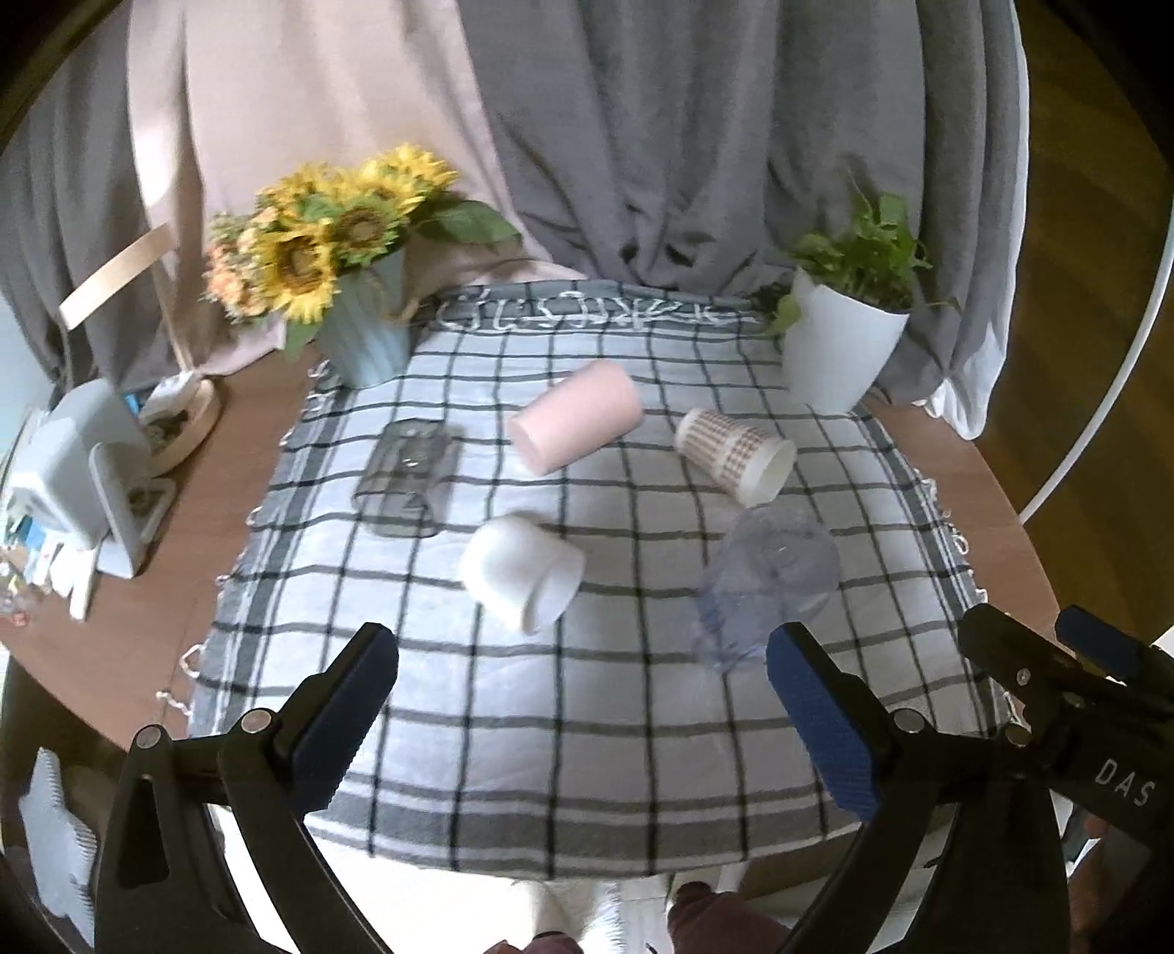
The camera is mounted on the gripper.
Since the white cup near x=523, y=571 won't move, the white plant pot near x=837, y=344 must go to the left in the image to meet it.
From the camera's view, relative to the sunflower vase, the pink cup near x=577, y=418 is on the right.
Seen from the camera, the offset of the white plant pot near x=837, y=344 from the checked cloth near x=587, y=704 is 10.7 inches to the right, 11.9 inches up and 5.1 inches forward.
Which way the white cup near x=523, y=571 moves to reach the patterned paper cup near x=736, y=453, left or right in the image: right.
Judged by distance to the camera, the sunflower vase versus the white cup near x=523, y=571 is farther.
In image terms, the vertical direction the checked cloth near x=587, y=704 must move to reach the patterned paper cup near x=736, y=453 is up.
